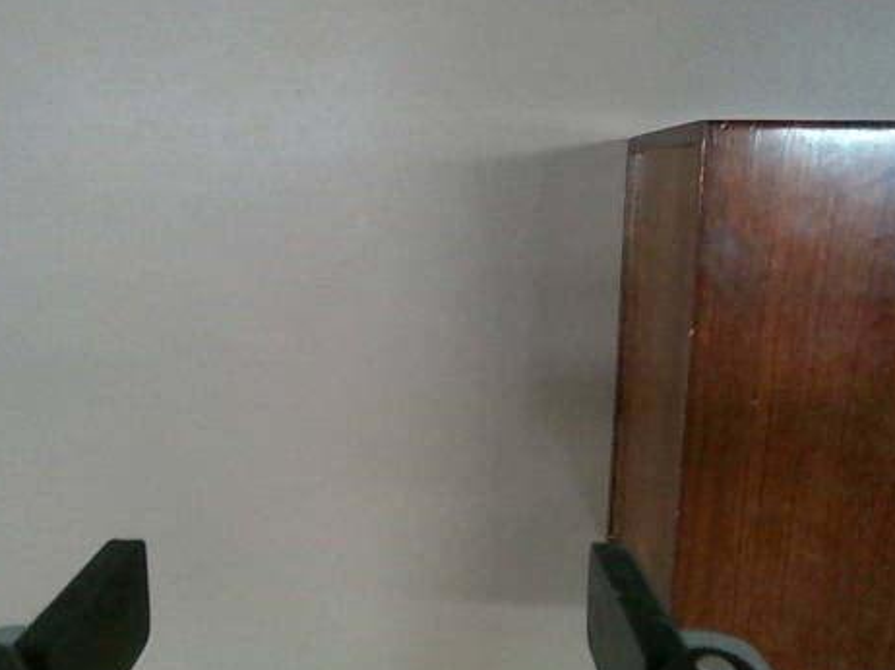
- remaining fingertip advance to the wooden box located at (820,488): 246 mm
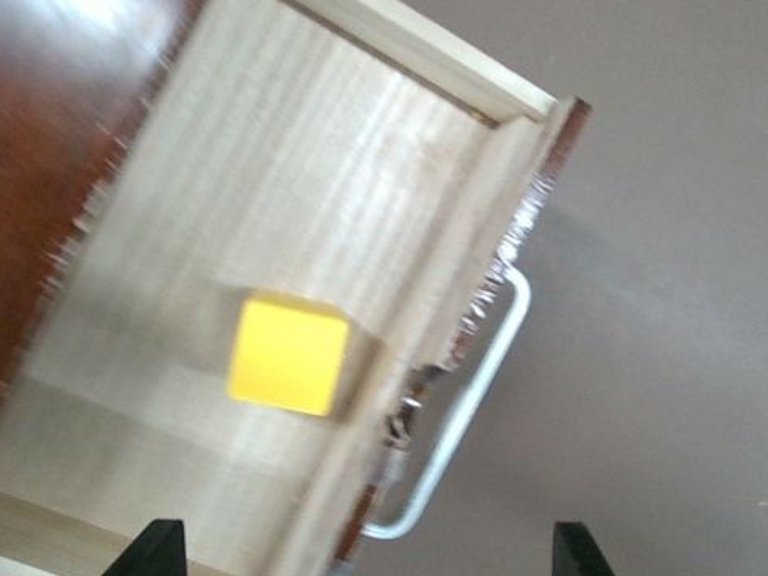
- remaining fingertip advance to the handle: 180 mm
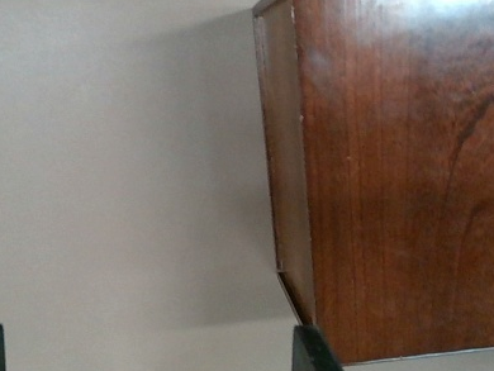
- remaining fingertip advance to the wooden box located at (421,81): 244 mm
